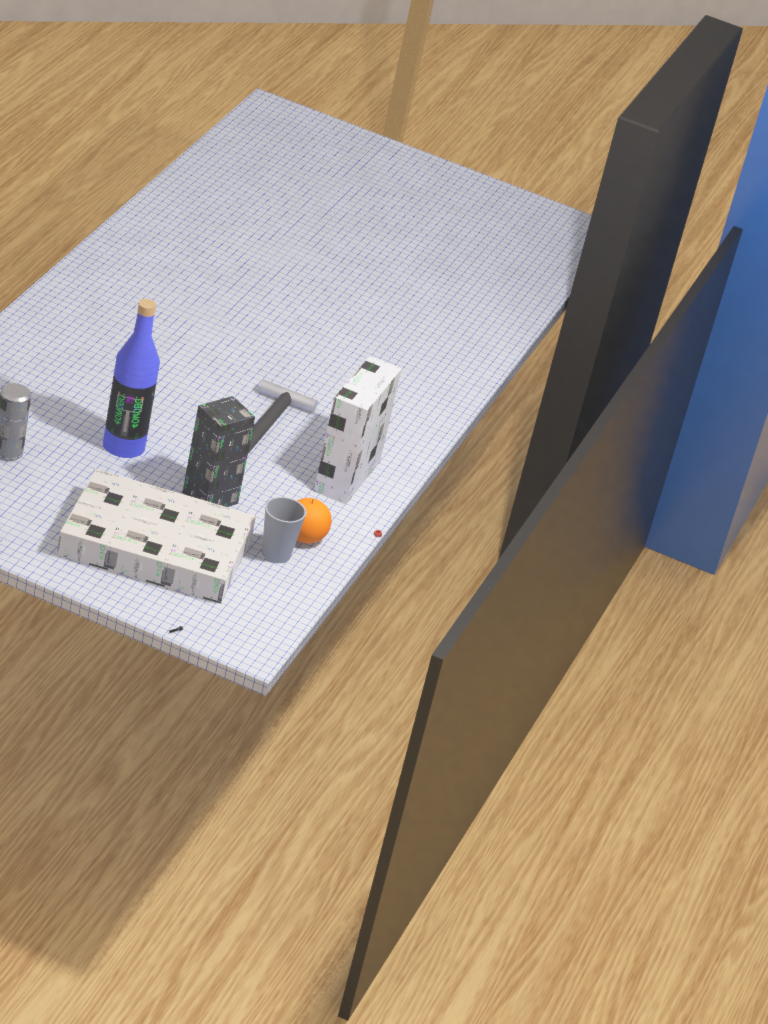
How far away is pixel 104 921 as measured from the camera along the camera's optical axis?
4.861 m

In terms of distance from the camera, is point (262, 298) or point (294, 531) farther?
point (262, 298)

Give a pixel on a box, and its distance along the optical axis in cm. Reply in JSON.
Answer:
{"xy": [219, 452], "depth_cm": 473.8}

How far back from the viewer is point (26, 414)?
4778 mm

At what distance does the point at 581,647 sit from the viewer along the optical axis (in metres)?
5.730

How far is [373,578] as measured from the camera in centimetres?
579.2

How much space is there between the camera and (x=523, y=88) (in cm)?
769.5

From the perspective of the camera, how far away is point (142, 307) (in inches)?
186.66

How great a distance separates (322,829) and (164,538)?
783 millimetres

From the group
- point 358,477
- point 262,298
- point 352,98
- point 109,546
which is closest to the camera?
point 109,546

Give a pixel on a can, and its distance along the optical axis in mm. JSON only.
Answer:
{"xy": [13, 420], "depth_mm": 4770}

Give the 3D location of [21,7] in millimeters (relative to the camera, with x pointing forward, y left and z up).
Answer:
(7428, 967, 1346)

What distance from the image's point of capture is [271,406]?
5.070m

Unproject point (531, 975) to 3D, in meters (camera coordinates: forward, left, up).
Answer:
(4.954, -0.263, -0.825)

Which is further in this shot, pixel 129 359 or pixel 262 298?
pixel 262 298

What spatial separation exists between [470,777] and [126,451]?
2.797 feet

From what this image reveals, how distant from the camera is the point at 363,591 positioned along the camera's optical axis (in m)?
5.750

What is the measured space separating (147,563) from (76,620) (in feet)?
3.041

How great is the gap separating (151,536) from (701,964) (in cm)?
130.8
